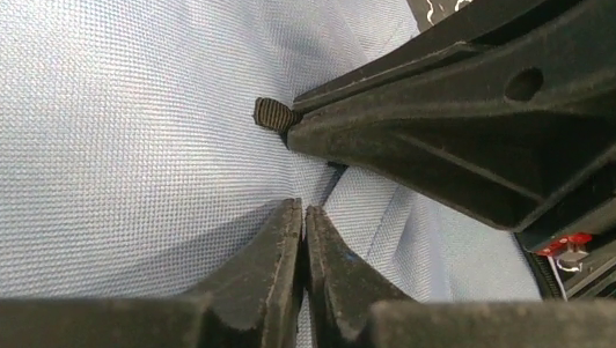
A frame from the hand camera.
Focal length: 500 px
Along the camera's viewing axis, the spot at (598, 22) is 9.7 cm out.
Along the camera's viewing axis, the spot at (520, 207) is 15.3 cm out.
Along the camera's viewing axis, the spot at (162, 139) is 11.8 cm out.
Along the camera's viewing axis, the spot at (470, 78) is 12.2 cm out.
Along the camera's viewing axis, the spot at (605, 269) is 50.0 cm out.
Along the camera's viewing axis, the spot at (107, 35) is 11.1 cm out.
